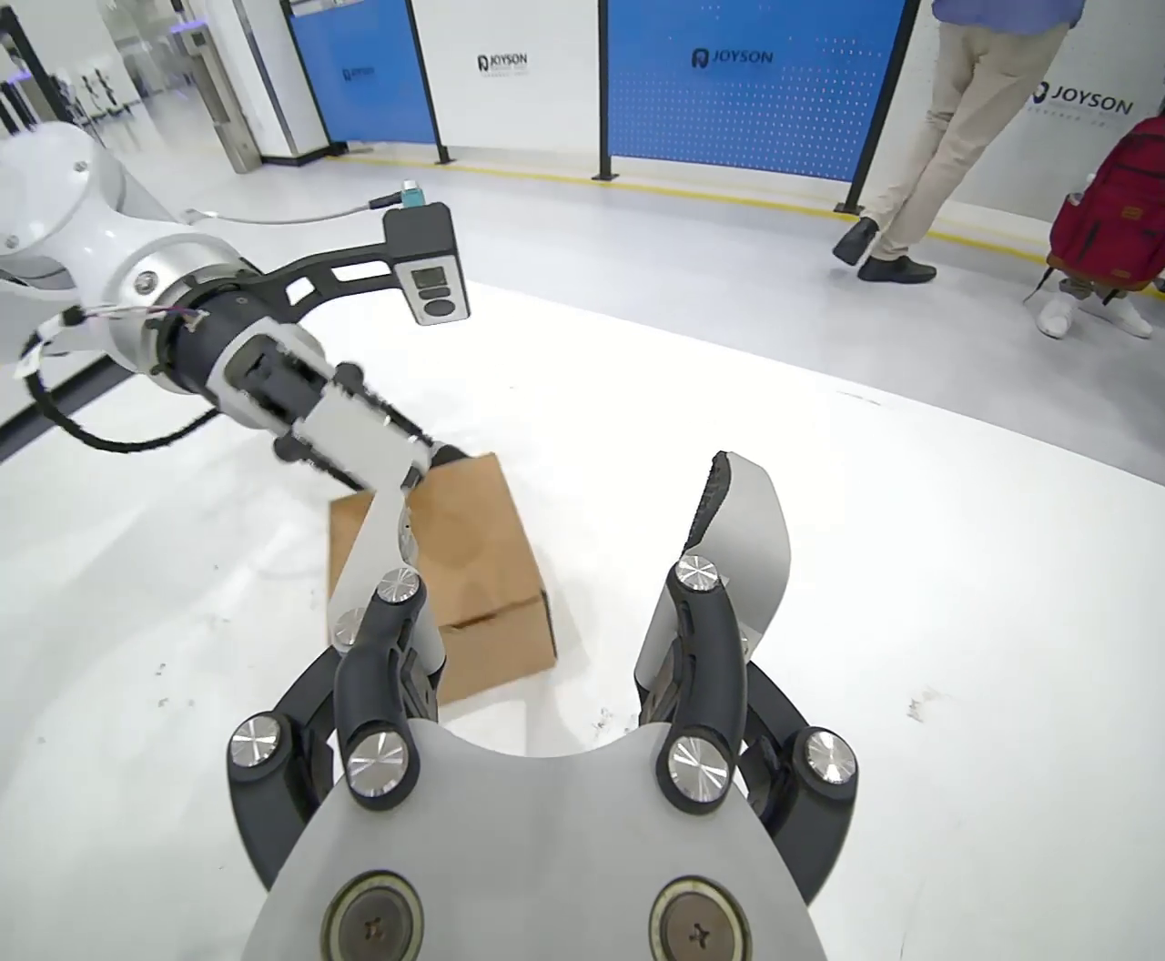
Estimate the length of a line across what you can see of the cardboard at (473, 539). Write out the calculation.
Real size ≈ 10.9 cm
Opposite edges: (459, 461), (499, 685)
Size in pixels = √((499 − 459)² + (685 − 461)²) = 228 px
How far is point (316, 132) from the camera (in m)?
3.36
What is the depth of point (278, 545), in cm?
28.8
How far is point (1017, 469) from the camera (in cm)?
26.8
